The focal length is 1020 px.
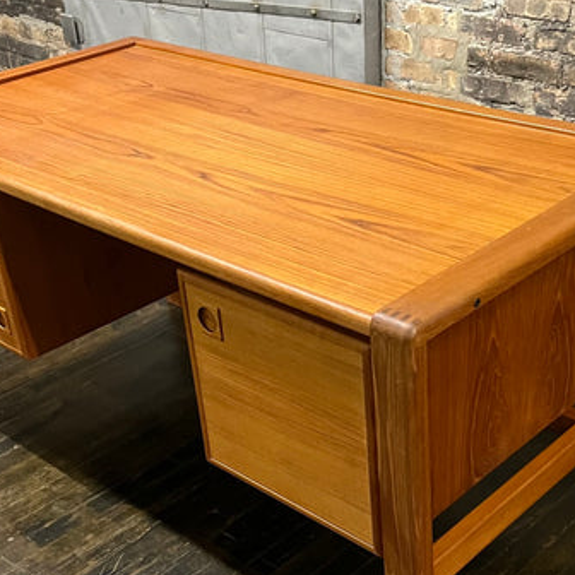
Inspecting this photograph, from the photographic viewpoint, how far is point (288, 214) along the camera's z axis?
148 cm

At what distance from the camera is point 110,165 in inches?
67.8

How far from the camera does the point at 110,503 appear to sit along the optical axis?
2.05 meters

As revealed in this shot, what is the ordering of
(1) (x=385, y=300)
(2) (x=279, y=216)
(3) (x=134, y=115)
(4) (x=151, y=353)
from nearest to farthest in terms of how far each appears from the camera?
(1) (x=385, y=300)
(2) (x=279, y=216)
(3) (x=134, y=115)
(4) (x=151, y=353)

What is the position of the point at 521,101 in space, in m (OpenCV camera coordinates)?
(0.57, -0.45, 2.51)

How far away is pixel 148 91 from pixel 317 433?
981 millimetres

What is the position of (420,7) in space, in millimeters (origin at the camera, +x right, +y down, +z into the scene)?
(335, -701, 2619)

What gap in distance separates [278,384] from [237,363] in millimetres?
89

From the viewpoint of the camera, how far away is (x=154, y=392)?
242cm

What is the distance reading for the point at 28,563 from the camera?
1898 mm

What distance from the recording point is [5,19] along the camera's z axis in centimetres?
400

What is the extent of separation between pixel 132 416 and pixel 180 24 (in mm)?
1391

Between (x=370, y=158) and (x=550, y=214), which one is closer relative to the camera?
(x=550, y=214)

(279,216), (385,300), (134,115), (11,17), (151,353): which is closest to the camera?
(385,300)

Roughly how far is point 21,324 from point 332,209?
31.4 inches

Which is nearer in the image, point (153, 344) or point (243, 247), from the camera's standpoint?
point (243, 247)

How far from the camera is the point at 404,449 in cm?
123

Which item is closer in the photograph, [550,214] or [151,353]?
[550,214]

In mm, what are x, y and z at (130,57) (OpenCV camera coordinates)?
(-351, -514, 2353)

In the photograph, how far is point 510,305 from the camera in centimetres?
137

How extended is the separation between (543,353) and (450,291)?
1.10ft

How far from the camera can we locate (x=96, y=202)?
1570 mm

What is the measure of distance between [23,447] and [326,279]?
1220 mm
